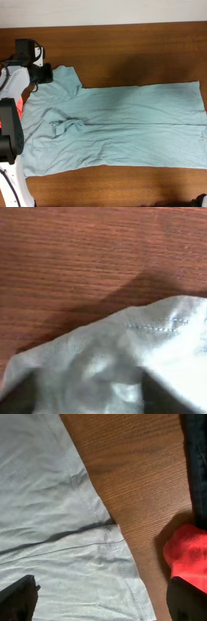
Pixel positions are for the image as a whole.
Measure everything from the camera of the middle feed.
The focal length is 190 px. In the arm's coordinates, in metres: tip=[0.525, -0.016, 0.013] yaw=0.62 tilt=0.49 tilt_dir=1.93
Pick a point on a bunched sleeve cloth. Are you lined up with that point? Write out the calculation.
Bunched sleeve cloth: at (164, 345)
Spot straight below the gripper: (85, 370)
Error right in the image: about 0.047 m
Error up in the image: about 0.014 m
Image right, in the arm's axes = (cos(yaw), sin(yaw)) = (cos(0.62), sin(0.62)) = (0.814, 0.581)
Image up, in the arm's axes = (-sin(yaw), cos(yaw)) = (-0.581, 0.814)
Move = error right * image right + error up * image up = 0.047 * (0.814, 0.581) + 0.014 * (-0.581, 0.814) = (0.030, 0.039) m
Goal = tip + move = (0.525, -0.016) + (0.030, 0.039) = (0.555, 0.023) m
Length of the move = sqrt(0.030^2 + 0.039^2) = 0.049 m
Lined up (within 0.02 m)? 0.049 >= 0.02, so no
